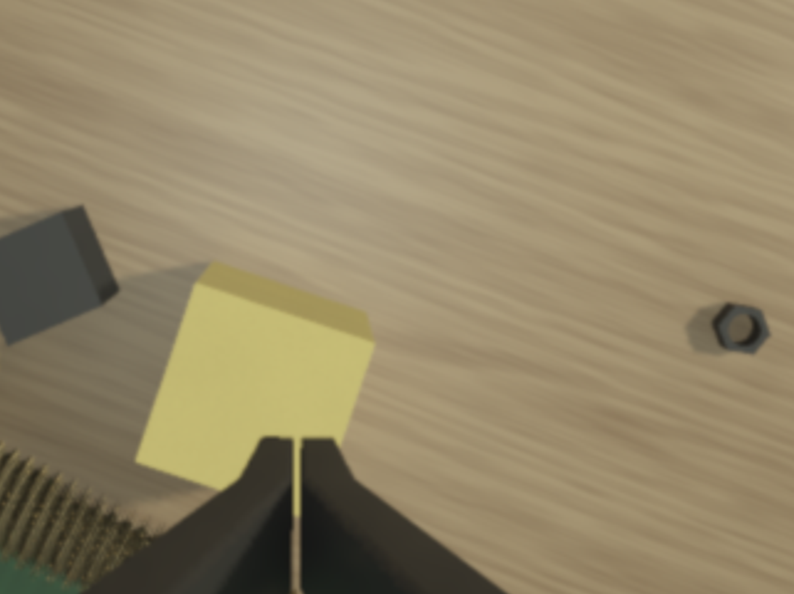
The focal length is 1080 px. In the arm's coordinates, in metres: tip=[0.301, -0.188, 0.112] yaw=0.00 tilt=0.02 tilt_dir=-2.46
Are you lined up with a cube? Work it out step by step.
Cube: pixel (253, 374)
Spot straight below the gripper: (301, 401)
Offset right in the picture ≈ -0.008 m
Offset up in the picture ≈ 0.005 m
Picture right, in the arm's axes = (cos(yaw), sin(yaw)) = (cos(0.00), sin(0.00)) = (1.000, 0.000)
Picture up, in the arm's axes = (-sin(yaw), cos(yaw)) = (0.000, 1.000)
Move = offset right * picture right + offset up * picture up = -0.008 * (1.000, 0.000) + 0.005 * (0.000, 1.000) = (-0.008, 0.005) m
Goal = tip + move = (0.301, -0.188) + (-0.008, 0.005) = (0.293, -0.183) m
Length of the move = sqrt((-0.008)^2 + 0.005^2) = 0.009 m
Lined up (within 0.02 m)? 0.009 < 0.02, so yes
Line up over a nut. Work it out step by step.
Nut: pixel (755, 335)
Spot straight below the gripper: (301, 401)
Offset right in the picture ≈ 0.096 m
Offset up in the picture ≈ 0.008 m
Picture right, in the arm's axes = (cos(yaw), sin(yaw)) = (cos(0.00), sin(0.00)) = (1.000, 0.000)
Picture up, in the arm's axes = (-sin(yaw), cos(yaw)) = (0.000, 1.000)
Move = offset right * picture right + offset up * picture up = 0.096 * (1.000, 0.000) + 0.008 * (0.000, 1.000) = (0.096, 0.008) m
Goal = tip + move = (0.301, -0.188) + (0.096, 0.008) = (0.397, -0.180) m
Length of the move = sqrt(0.096^2 + 0.008^2) = 0.096 m
Lined up before the move (within 0.02 m)? 0.096 >= 0.02, so no
